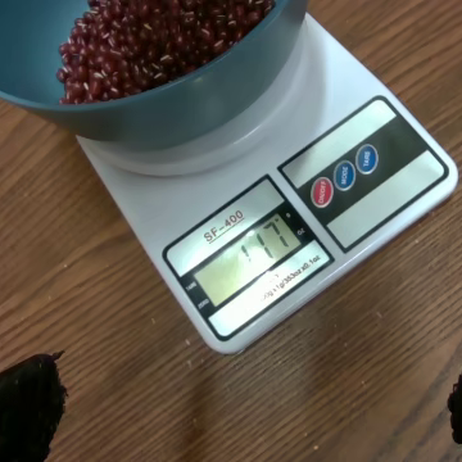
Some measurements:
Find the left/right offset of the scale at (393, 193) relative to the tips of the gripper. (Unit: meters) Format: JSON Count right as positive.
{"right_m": 0.064}
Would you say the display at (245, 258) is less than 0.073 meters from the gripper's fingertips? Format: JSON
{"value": false}
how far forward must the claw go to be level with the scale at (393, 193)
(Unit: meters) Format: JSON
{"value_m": 0.123}
